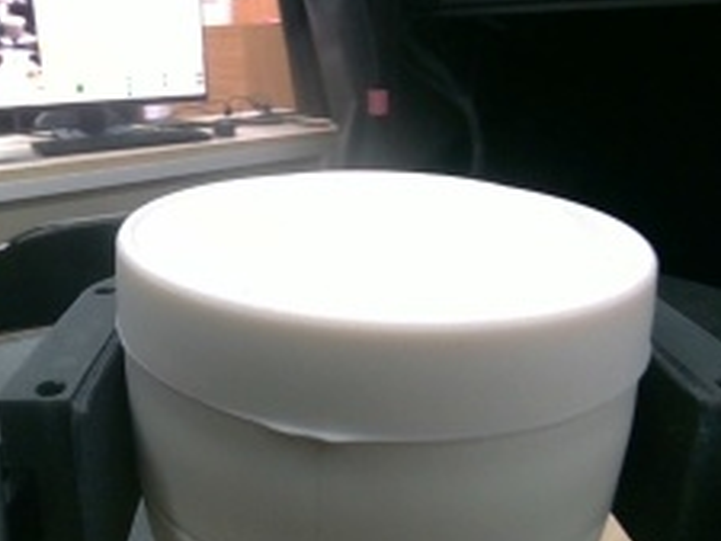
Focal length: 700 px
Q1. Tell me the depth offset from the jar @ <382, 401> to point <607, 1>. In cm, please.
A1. roughly 119.4 centimetres

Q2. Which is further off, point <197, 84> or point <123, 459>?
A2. point <197, 84>

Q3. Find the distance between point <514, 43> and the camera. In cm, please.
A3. roughly 154.4 centimetres

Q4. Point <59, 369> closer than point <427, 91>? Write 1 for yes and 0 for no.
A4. 1

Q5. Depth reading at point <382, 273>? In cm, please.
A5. roughly 6.5 centimetres

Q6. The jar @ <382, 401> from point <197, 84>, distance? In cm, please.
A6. roughly 198.3 centimetres

